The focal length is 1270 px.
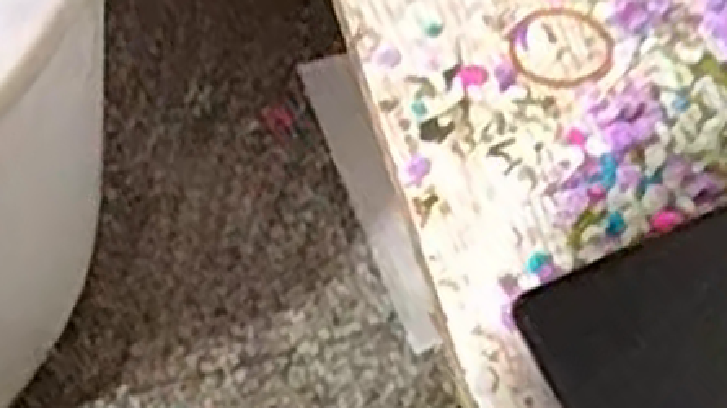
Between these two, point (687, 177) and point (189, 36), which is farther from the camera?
point (189, 36)

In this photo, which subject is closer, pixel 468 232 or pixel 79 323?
pixel 468 232

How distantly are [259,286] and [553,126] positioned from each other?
2.264 feet

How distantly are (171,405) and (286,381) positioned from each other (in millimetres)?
101

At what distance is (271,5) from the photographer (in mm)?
1316

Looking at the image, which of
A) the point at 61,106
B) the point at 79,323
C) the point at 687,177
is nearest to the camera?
the point at 687,177

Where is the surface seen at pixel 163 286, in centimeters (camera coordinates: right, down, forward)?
(-18.2, 7.5, 115.8)

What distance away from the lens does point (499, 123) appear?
50.8 cm

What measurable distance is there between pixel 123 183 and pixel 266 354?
22.7 centimetres

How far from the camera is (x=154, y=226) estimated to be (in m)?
1.194

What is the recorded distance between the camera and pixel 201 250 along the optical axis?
118.4cm

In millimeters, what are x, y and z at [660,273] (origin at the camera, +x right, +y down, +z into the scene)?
(108, 25, 463)

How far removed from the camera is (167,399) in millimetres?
1103

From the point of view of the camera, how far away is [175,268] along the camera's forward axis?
116.9 cm

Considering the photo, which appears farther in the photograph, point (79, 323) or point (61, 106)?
point (79, 323)

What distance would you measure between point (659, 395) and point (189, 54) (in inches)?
36.49

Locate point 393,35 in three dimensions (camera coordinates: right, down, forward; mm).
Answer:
(12, -70, 530)

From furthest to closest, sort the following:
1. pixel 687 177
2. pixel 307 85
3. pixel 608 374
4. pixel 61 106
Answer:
pixel 307 85
pixel 61 106
pixel 687 177
pixel 608 374

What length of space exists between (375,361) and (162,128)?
32.2 cm

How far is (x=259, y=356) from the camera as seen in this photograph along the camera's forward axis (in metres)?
1.123

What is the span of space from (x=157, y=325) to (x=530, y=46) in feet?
2.239

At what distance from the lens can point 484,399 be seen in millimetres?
452

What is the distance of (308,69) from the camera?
49.52 inches
